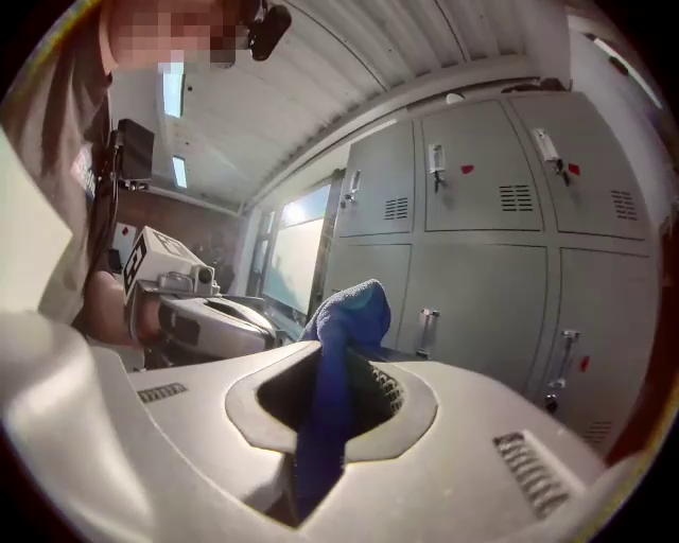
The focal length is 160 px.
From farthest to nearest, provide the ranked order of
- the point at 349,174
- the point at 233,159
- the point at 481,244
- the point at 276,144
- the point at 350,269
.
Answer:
the point at 233,159 → the point at 276,144 → the point at 349,174 → the point at 350,269 → the point at 481,244

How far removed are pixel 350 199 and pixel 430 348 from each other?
514mm

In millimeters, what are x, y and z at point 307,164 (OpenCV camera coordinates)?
(-407, -1350, 1870)

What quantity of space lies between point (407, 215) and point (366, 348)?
0.389 m

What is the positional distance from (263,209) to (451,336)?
3955 millimetres

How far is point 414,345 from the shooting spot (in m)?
0.321

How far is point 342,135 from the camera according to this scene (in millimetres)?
1362

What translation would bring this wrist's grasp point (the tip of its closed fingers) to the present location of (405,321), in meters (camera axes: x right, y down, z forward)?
(0.165, 0.073, 0.242)

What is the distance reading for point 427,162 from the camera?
364mm

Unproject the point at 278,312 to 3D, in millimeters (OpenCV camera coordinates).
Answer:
(-985, 734, 2504)

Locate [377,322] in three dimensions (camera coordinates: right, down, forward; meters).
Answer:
(0.027, 0.039, 0.108)

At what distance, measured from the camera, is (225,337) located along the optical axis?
0.322 feet

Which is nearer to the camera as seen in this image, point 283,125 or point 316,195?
point 283,125

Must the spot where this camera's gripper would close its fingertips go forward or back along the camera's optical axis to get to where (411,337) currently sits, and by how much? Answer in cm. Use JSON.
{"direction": "forward", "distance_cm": 22.4}

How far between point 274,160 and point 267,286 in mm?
2185

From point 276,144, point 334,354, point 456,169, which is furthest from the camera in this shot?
point 276,144

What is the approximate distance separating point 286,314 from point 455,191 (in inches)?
95.89

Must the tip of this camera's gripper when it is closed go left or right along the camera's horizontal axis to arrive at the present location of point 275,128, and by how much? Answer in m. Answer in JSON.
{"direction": "left", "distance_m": 0.729}

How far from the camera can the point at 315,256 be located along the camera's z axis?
2.026m

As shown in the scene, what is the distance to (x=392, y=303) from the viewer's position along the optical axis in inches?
15.05

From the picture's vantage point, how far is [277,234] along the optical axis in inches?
115.05

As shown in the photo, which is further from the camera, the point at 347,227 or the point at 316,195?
the point at 316,195

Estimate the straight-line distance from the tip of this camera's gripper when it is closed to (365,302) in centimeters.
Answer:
3.9

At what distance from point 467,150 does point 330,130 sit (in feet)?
5.388

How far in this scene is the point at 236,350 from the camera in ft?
0.321

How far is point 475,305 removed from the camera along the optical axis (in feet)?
0.829

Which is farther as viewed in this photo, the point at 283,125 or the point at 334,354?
the point at 283,125
